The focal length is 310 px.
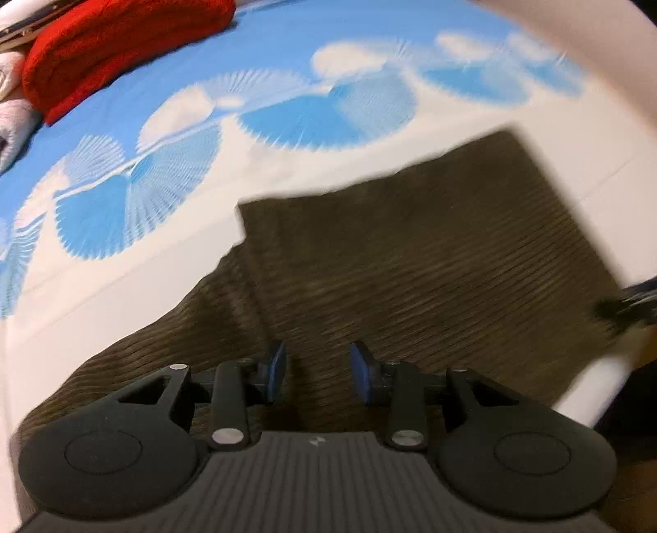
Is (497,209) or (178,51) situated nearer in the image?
(497,209)

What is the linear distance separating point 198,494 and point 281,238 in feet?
0.539

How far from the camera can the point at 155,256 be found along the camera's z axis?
0.266 meters

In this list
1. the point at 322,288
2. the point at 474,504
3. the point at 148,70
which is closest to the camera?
the point at 474,504

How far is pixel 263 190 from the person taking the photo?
297 millimetres

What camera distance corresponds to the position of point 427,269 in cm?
18.8

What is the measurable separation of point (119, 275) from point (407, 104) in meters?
0.408

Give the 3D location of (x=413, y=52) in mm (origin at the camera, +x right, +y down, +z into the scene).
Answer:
(176, -421, 450)

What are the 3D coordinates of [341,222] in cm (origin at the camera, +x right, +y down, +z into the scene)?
(1.4, -3.5, 20.6)

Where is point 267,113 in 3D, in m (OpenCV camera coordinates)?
(-0.072, -0.212, 0.363)

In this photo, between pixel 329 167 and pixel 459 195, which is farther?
pixel 329 167

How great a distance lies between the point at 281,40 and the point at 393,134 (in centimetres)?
40.2

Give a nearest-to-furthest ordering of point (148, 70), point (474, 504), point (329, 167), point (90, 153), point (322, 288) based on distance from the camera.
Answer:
point (474, 504) < point (322, 288) < point (329, 167) < point (90, 153) < point (148, 70)

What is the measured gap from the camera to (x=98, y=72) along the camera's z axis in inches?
18.20

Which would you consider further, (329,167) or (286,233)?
(329,167)

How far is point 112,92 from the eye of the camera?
0.476m

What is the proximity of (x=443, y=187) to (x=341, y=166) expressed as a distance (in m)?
0.121

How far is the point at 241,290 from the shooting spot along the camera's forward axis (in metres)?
0.182

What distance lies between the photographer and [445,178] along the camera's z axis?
230 mm

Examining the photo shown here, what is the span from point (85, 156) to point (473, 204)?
0.547 metres

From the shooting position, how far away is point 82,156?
36.2cm

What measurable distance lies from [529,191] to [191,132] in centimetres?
40.7

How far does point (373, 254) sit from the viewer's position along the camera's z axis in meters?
0.195
